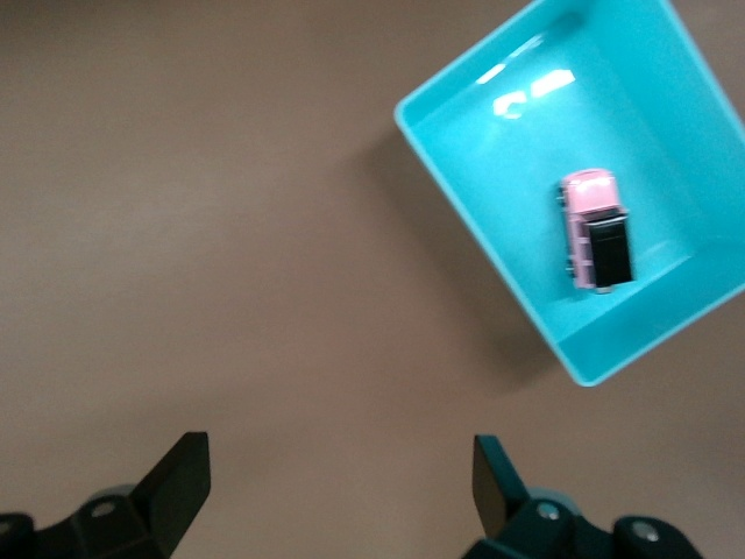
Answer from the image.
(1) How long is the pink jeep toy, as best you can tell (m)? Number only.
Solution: 0.130
